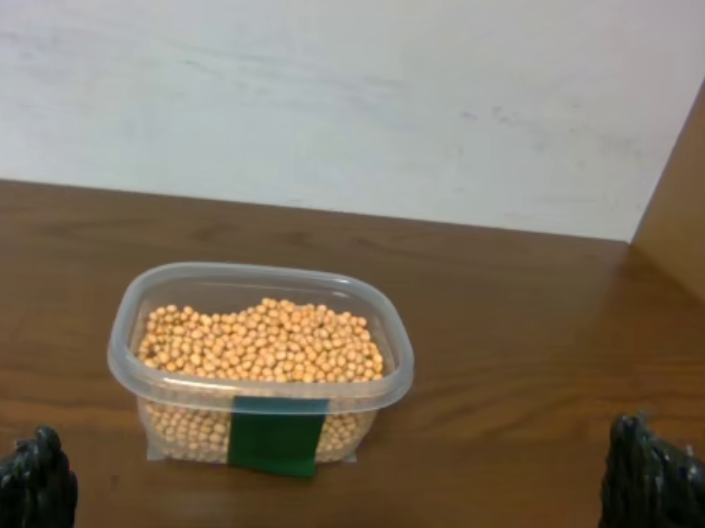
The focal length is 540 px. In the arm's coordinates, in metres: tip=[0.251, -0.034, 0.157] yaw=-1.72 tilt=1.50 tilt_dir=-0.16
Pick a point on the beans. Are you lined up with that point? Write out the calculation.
Beans: at (261, 340)
Spot straight below the gripper: below the picture
Gap right in the picture ~ -0.024 m
Gap up in the picture ~ 0.198 m
Picture right, in the arm's axes = (cos(yaw), sin(yaw)) = (cos(-1.72), sin(-1.72)) = (-0.149, -0.989)
Picture up, in the arm's axes = (-sin(yaw), cos(yaw)) = (0.989, -0.149)
Move = gap right * picture right + gap up * picture up = -0.024 * (-0.149, -0.989) + 0.198 * (0.989, -0.149) = (0.199, -0.006) m
New position = tip + move = (0.251, -0.034) + (0.199, -0.006) = (0.450, -0.040) m
Distance to move = sqrt(0.199**2 + (-0.006)**2) = 0.199 m
Lined up (within 0.02 m)? 0.199 >= 0.02, so no
